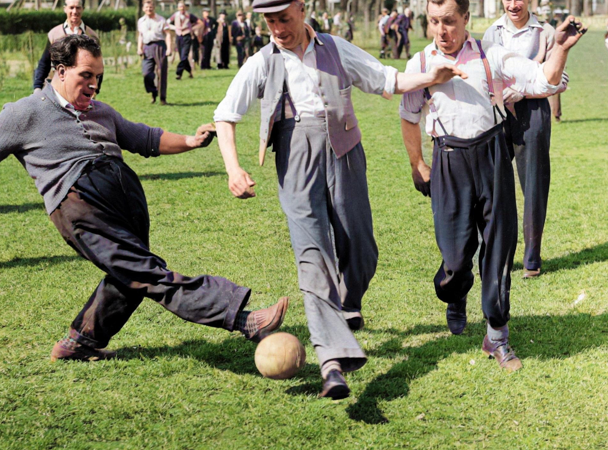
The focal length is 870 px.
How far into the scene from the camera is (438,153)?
4.67 m

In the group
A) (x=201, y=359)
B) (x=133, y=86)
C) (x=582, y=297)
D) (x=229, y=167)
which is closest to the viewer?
(x=229, y=167)

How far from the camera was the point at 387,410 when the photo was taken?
4235mm

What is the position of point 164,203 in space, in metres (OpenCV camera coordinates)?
(-1.11, -0.17, 6.96)

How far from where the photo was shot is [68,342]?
4.76 metres

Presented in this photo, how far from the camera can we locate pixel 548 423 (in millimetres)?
4049

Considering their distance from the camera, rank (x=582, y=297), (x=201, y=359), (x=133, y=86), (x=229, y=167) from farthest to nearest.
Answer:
1. (x=133, y=86)
2. (x=582, y=297)
3. (x=201, y=359)
4. (x=229, y=167)

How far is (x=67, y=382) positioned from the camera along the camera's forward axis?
4.57 metres

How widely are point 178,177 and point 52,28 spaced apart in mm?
1976

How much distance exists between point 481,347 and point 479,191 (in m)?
0.94

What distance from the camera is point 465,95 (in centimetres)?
451

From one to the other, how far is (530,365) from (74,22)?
3.59 metres

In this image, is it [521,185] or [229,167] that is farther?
[521,185]

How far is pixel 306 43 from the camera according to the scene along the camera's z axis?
167 inches

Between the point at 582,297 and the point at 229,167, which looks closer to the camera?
the point at 229,167

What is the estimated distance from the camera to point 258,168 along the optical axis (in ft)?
22.2

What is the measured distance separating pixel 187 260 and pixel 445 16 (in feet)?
8.10

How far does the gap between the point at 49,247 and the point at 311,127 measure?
327 centimetres

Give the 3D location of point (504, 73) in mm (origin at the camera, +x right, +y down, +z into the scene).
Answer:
(1034, -778, 4494)

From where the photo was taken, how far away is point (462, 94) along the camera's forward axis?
4.51 metres

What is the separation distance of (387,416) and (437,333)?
112 cm

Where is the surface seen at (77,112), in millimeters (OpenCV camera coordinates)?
(-1151, -573, 4452)

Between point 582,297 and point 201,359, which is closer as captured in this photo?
point 201,359
